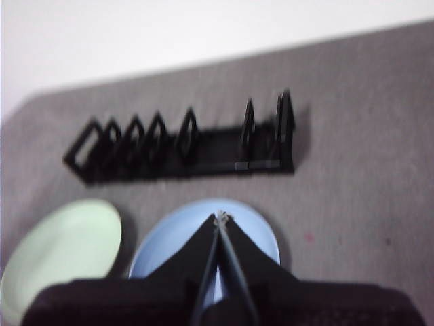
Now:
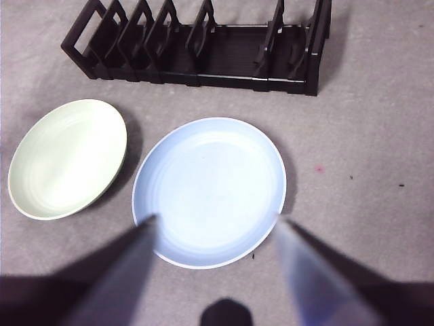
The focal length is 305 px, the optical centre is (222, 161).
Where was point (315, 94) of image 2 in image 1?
[292, 174]
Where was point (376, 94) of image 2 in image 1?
[345, 167]
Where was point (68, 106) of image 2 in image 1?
[65, 211]
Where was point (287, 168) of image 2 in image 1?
[278, 238]
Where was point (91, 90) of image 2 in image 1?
[89, 196]
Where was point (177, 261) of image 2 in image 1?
out of view
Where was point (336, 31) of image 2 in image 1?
[301, 124]
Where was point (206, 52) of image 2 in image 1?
[193, 151]
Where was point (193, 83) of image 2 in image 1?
[182, 178]
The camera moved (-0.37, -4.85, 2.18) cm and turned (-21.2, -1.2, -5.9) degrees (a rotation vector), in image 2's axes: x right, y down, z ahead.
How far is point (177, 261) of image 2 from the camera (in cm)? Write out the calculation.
Match in image 1: out of view, so can't triangulate
Estimated depth ~ 35.8 cm
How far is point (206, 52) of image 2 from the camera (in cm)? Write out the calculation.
Match in image 1: (193, 151)
Lens distortion: small
With the camera's turn undone = (193, 151) rotated by (21.2, 1.2, 5.9) degrees = (205, 28)
Shift in y = 28 - 52 = -24 px
Pixels from centre = 28 - 161 = -133 px
Depth = (focal length * move down - pixels from centre * move ahead) / shift = (305 * (-4.85) - (-133) * 2.18) / (-24) = (-1479.25 - (-289.94)) / (-24) = -1189.31 / (-24) = 49.6 cm
